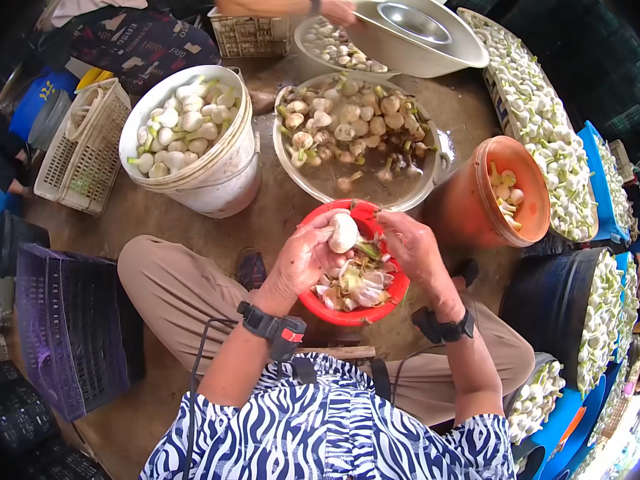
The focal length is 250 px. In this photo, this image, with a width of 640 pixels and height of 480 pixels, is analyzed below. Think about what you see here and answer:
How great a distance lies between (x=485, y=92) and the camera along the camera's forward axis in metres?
1.024

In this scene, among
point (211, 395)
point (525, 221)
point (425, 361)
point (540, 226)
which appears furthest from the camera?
point (525, 221)

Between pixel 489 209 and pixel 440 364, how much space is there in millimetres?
375

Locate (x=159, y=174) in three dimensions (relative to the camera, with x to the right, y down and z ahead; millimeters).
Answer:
(-350, -146, 437)

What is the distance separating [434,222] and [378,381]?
595 mm

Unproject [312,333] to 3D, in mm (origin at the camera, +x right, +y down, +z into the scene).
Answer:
(-24, 286, 717)

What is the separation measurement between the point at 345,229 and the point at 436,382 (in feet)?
1.202

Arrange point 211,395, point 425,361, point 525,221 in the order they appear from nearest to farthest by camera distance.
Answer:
point 211,395 → point 425,361 → point 525,221

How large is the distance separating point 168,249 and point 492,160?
0.902 meters

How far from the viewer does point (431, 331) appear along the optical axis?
34.8 cm

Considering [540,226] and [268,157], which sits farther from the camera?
[268,157]

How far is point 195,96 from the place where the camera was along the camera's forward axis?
1.417 ft

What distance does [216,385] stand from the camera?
29.3 centimetres

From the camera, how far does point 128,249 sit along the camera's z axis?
32.1 cm

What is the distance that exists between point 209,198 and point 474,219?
26.92 inches

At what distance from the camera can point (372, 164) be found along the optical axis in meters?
0.704

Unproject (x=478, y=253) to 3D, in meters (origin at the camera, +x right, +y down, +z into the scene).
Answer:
(0.638, 0.050, 0.837)

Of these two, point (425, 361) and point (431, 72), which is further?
point (431, 72)

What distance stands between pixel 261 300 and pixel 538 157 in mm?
1029

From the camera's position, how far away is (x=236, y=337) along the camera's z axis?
1.070 feet

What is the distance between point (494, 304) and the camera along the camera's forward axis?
776mm

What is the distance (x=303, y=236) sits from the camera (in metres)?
0.339
